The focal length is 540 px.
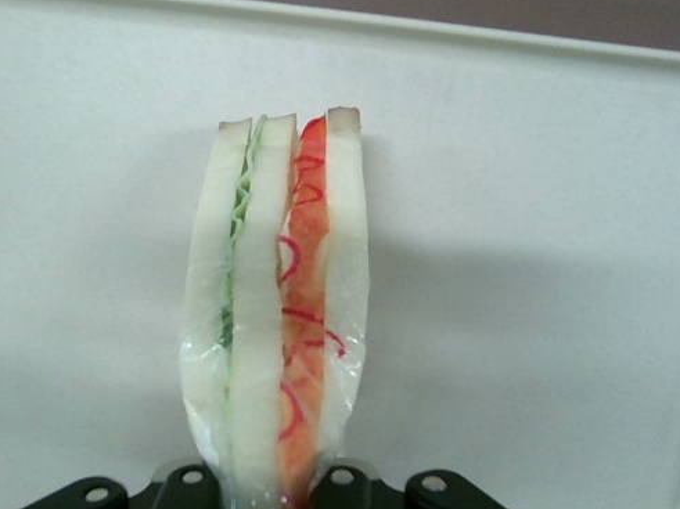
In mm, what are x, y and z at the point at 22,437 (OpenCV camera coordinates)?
(-141, 82, 229)

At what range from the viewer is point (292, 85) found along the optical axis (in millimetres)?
207

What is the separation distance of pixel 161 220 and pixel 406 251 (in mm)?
101

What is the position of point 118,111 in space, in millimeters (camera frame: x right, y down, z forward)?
(-86, -56, 205)

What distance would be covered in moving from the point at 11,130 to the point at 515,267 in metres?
0.210

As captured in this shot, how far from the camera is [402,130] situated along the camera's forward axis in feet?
0.698

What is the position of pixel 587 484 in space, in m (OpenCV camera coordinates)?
(0.113, 0.105, 0.248)

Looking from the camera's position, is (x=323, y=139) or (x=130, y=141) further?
(x=130, y=141)

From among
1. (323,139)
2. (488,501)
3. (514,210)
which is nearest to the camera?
(488,501)

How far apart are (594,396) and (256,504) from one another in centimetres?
18.1

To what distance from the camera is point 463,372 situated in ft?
0.767

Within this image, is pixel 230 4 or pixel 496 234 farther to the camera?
pixel 496 234

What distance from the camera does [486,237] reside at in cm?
22.3

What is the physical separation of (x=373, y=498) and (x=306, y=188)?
0.263 feet

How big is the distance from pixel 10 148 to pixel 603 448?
28.3 centimetres

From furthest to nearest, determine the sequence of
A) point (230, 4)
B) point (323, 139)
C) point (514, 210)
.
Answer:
point (514, 210) → point (230, 4) → point (323, 139)

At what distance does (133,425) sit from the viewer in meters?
0.231

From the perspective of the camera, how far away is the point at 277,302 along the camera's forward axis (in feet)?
0.427

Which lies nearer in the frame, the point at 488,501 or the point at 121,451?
the point at 488,501

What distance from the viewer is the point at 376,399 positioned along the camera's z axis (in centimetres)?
23.4

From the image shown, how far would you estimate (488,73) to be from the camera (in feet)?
0.691

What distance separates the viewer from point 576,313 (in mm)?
231
